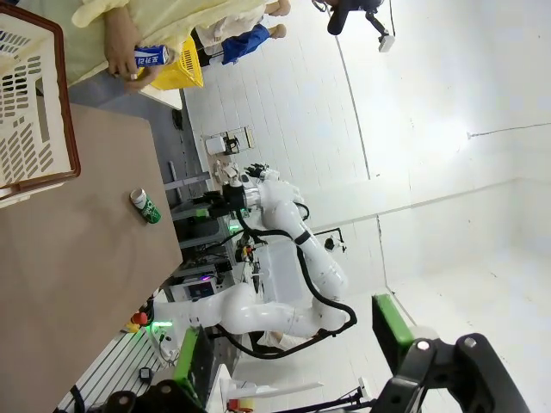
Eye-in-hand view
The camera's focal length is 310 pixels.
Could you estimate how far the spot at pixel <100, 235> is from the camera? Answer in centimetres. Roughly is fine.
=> Approximately 71 centimetres.
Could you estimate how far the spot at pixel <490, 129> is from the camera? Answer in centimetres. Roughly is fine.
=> Approximately 398 centimetres.
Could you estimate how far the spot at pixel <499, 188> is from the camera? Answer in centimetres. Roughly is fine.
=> Approximately 415 centimetres.
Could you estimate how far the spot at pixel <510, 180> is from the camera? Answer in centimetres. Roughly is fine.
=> Approximately 410 centimetres.
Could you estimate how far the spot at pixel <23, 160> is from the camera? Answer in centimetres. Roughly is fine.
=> Approximately 38 centimetres.
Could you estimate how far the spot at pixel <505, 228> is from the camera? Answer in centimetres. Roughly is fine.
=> Approximately 428 centimetres.
